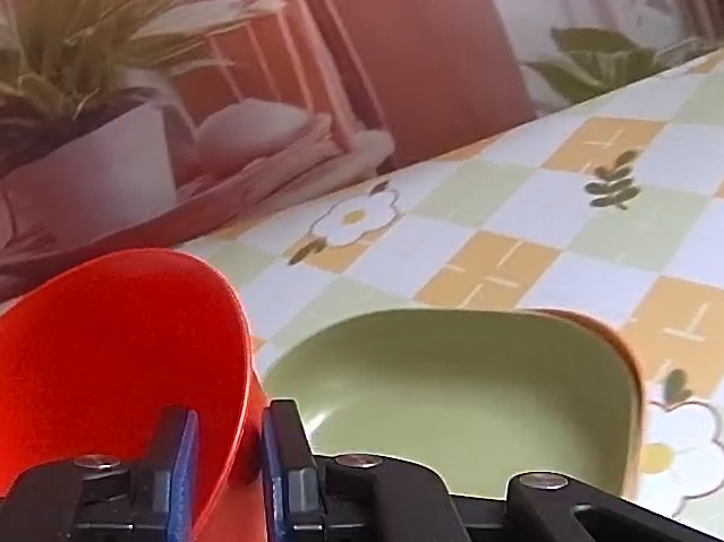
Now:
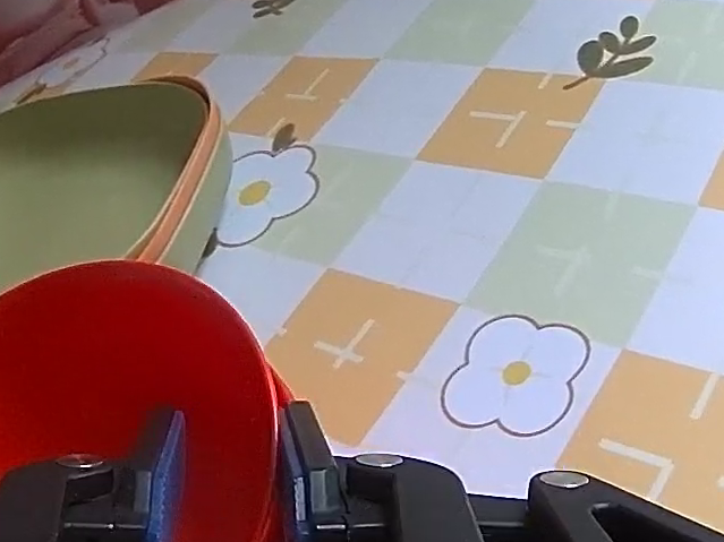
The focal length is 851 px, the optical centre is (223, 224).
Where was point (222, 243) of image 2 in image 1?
hidden
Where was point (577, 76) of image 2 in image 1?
out of view
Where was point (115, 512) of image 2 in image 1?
on the gripper
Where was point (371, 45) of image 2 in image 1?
out of view
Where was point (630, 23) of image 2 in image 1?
out of view
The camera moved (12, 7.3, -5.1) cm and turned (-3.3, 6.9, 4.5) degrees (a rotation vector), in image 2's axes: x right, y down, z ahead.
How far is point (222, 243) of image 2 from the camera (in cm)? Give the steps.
In image 1: hidden, so can't triangulate
Depth ≈ 34.2 cm
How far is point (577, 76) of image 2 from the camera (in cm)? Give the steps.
In image 1: out of view, so can't triangulate
Depth ≈ 30.7 cm
